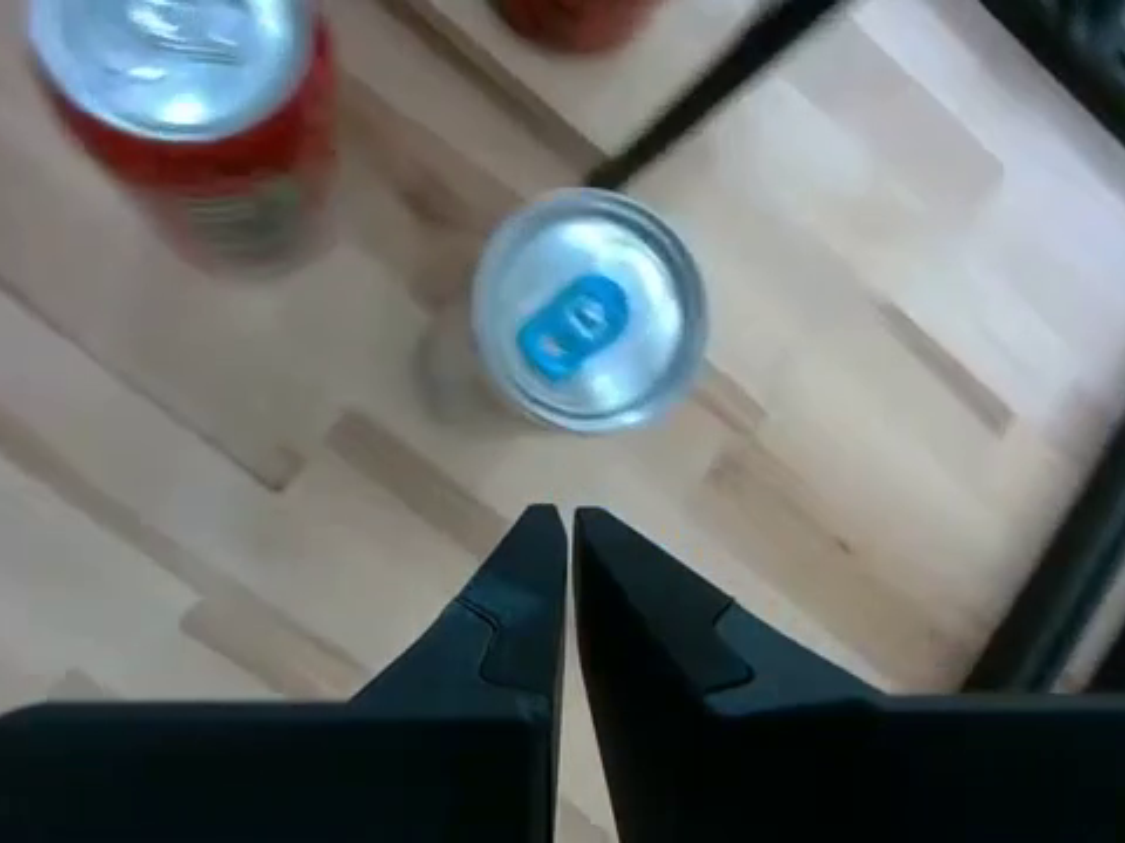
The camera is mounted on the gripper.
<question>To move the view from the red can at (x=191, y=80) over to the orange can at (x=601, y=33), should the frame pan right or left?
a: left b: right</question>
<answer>b: right</answer>
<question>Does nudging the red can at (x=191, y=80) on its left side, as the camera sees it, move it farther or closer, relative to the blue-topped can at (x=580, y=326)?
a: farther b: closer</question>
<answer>b: closer</answer>
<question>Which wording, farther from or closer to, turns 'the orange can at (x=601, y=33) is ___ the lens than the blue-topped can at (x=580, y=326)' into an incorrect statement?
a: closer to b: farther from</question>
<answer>a: closer to</answer>
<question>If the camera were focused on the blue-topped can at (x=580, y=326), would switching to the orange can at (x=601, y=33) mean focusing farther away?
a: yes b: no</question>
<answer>a: yes</answer>
